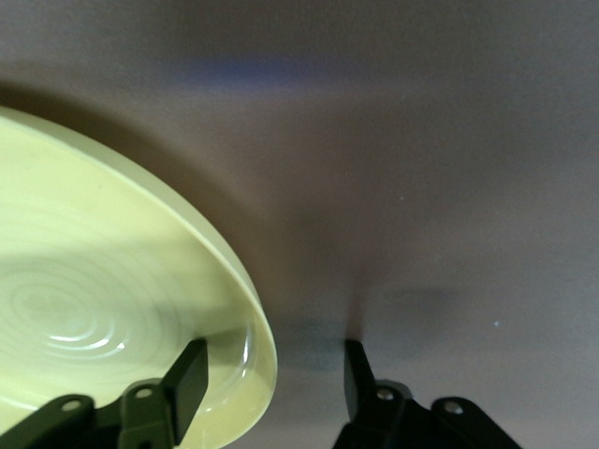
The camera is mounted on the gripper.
Prompt: Say the move that gets the fingers lined up with the yellow plate located at (112, 310). [cm]
Response: 6.1 cm left, then 3.1 cm up

